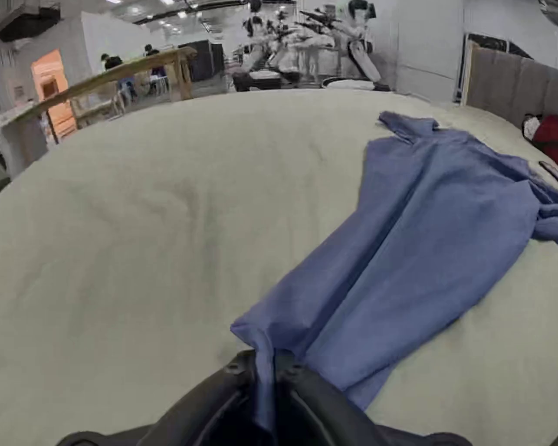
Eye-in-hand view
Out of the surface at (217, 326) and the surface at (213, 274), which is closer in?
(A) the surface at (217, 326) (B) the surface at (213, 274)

A

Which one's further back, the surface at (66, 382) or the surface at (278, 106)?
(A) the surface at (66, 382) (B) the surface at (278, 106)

B

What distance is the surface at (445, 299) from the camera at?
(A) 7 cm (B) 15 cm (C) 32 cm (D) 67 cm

B

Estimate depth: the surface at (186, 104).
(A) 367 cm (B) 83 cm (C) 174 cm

B

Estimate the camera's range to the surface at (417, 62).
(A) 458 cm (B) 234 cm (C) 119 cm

B

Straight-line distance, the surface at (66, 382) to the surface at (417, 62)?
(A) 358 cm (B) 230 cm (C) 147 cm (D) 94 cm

A

